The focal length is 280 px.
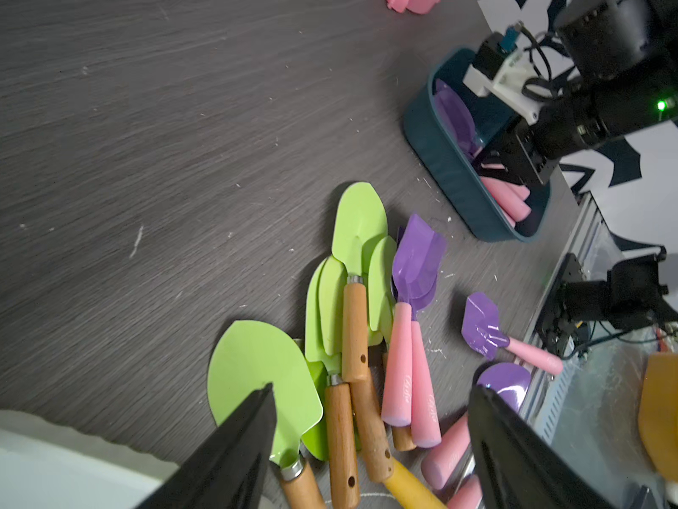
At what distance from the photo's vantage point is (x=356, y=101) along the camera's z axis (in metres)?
0.332

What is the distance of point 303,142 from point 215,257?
0.446ft

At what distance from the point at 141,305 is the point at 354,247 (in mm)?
175

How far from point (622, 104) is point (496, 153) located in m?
0.111

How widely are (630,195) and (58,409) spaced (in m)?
0.917

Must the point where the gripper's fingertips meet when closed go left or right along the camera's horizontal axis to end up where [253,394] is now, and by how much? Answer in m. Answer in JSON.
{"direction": "left", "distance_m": 0.035}

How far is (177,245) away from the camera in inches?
8.97

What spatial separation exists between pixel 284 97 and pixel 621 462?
2.552 feet

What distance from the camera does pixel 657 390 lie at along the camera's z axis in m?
0.535

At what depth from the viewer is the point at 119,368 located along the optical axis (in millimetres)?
203

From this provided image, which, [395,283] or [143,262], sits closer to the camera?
[143,262]

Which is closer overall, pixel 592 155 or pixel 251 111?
pixel 251 111

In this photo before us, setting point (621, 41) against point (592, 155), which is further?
point (592, 155)

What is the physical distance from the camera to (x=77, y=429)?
0.190 meters

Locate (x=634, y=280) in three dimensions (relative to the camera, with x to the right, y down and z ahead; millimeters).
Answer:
(417, 35, 362)

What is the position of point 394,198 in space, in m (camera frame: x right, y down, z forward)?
(0.069, -0.064, 0.335)

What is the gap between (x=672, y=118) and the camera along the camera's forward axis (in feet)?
0.648

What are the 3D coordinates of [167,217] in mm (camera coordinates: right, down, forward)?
(-128, -27, 228)

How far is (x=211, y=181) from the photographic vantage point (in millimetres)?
246

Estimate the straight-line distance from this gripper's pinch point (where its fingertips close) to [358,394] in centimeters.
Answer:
16.0

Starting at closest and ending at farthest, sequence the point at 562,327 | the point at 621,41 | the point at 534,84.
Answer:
1. the point at 621,41
2. the point at 534,84
3. the point at 562,327

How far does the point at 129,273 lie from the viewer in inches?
8.37

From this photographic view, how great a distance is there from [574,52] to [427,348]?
28.9cm

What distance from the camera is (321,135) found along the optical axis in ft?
0.988

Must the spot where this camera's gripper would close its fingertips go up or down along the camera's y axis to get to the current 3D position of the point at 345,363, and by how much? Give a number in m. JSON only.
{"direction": "down", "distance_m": 0.037}

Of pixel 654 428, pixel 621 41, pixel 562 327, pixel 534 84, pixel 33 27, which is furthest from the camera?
pixel 654 428

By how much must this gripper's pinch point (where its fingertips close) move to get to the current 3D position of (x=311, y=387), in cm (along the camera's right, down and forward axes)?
(-3.0, 5.1, 13.7)
